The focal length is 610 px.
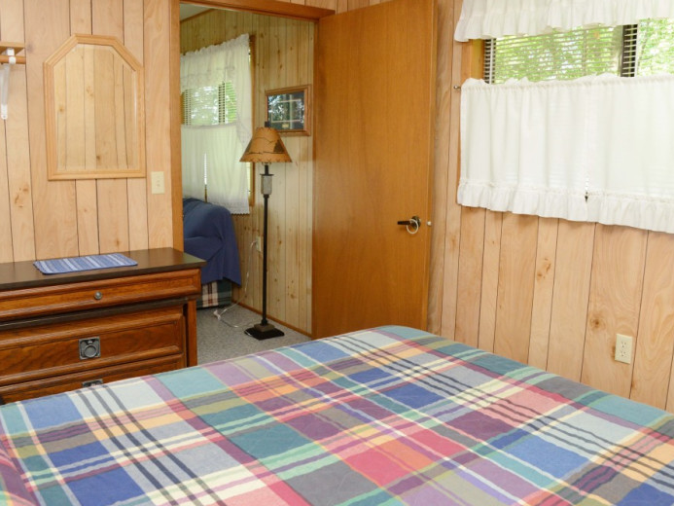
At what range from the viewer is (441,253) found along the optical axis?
3.45 metres

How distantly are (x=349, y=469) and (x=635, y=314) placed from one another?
184cm

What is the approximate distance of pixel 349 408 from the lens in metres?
1.57

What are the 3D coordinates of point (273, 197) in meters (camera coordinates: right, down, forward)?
(-0.48, -0.43, 4.71)

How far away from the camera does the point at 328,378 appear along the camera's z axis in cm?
177

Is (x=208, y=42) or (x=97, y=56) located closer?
(x=97, y=56)

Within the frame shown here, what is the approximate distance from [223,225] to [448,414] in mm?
3576

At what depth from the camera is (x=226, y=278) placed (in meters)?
4.97

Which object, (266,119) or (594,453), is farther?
(266,119)

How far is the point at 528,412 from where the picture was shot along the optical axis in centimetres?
156

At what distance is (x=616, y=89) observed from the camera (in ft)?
8.44

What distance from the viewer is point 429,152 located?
320 cm

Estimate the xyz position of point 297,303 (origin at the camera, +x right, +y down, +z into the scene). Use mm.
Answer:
(-293, 368, 4518)

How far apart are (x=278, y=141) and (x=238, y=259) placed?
1.24 metres

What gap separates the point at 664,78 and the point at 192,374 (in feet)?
6.86

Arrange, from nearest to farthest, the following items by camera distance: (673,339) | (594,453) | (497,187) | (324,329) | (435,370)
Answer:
1. (594,453)
2. (435,370)
3. (673,339)
4. (497,187)
5. (324,329)

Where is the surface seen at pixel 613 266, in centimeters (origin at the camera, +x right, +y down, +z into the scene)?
(120, 6, 268)

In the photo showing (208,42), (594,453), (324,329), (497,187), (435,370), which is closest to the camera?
(594,453)

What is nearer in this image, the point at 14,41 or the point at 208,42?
the point at 14,41

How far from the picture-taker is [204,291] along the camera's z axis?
488cm

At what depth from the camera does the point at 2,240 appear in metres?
2.78

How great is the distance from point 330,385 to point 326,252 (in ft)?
7.44

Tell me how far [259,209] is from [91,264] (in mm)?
2242
